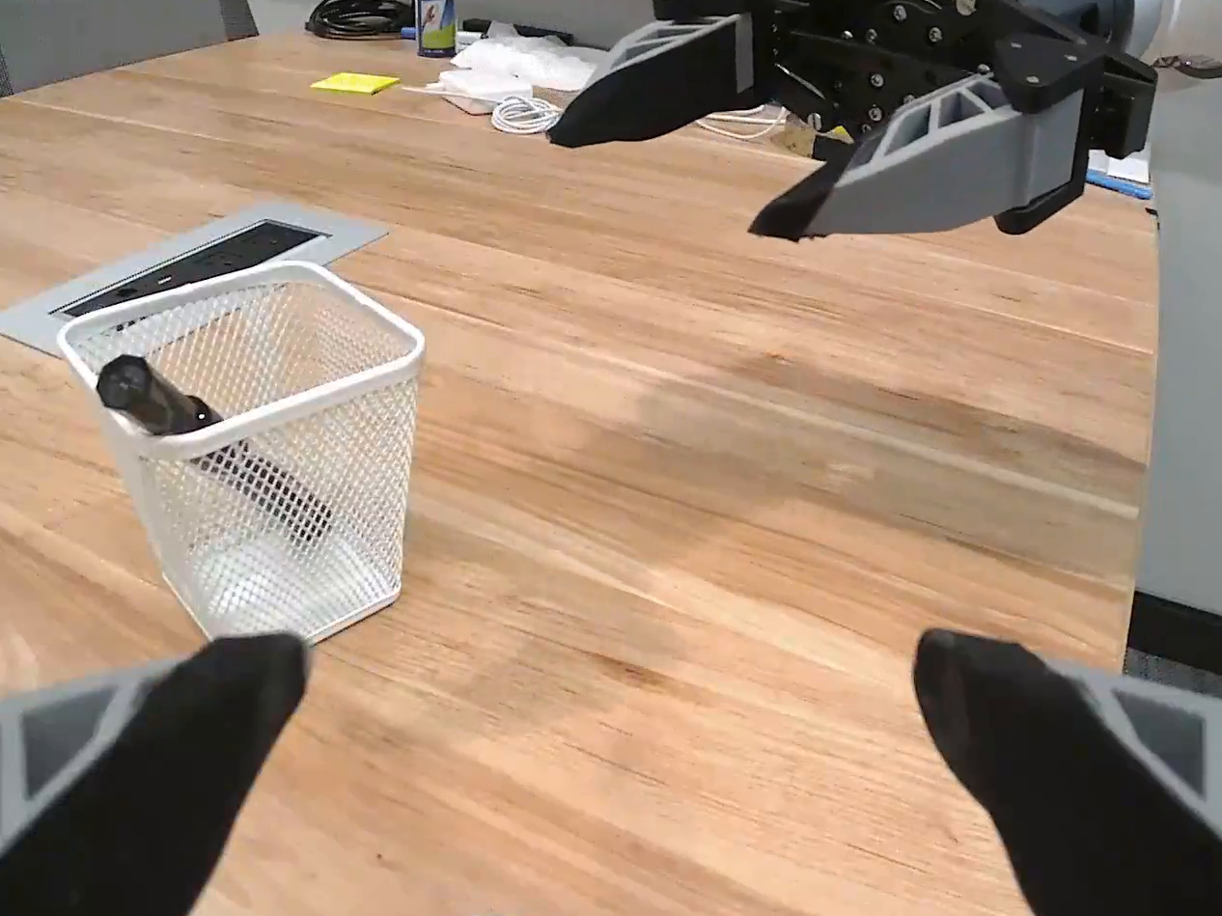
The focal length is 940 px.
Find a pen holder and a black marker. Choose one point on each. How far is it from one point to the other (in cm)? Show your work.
Pen holder: pixel (278, 507), depth ≈ 28.3 cm
Black marker: pixel (131, 387), depth ≈ 22.6 cm
Difference across the image ≈ 4.0 cm
Depth difference = 28.3 − 22.6 = 5.7 cm
Total distance = √(difference across the image² + depth difference²) = √(4.0² + 5.7²) = 7.0 cm
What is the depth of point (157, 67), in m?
1.096
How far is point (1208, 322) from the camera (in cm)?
115.6
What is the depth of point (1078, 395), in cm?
52.9
